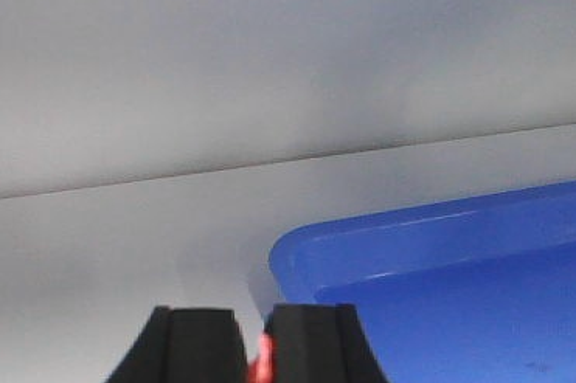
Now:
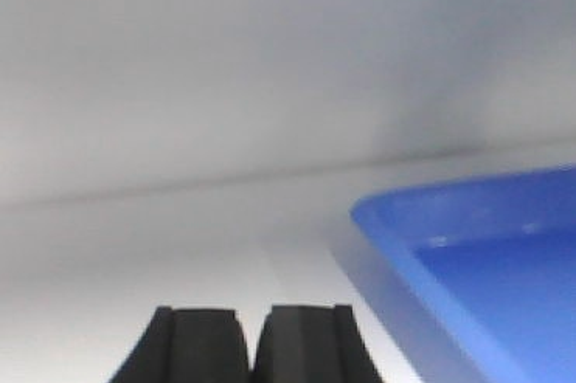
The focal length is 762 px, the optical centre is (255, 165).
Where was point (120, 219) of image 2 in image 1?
[29, 227]
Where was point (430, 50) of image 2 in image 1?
[358, 45]
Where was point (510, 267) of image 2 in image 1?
[420, 315]
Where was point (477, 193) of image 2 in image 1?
[394, 230]
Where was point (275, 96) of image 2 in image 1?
[195, 92]
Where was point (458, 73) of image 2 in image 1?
[385, 68]
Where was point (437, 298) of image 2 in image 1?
out of view
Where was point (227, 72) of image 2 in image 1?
[144, 66]
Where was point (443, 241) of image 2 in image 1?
[357, 278]
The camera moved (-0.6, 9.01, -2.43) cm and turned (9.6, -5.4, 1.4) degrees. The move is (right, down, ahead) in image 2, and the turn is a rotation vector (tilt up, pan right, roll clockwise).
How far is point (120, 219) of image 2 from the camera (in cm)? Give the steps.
Match in image 1: (29, 227)
Lens distortion: small
Corrected for the turn = (29, 227) rotated by (-9.6, 5.4, -1.4) degrees = (103, 360)
Parallax in y = 360 − 219 = 141 px
Pixels from centre = 360 − 165 = 195 px
Depth = (focal length × move down − pixels from centre × move ahead) / parallax = (762 × 9.01 − 195 × (-2.43)) / 141 = (6865.62 − (-473.85)) / 141 = 7339.47 / 141 = 52.1 cm
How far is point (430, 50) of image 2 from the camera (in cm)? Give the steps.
Match in image 1: (358, 45)
Lens distortion: small
Corrected for the turn = (358, 45) rotated by (-9.6, 5.4, -1.4) degrees = (429, 169)
Parallax in y = 169 − 50 = 119 px
Pixels from centre = 169 − 165 = 4 px
Depth = (focal length × move down − pixels from centre × move ahead) / parallax = (762 × 9.01 − 4 × (-2.43)) / 119 = (6865.62 − (-9.72)) / 119 = 6875.34 / 119 = 57.8 cm
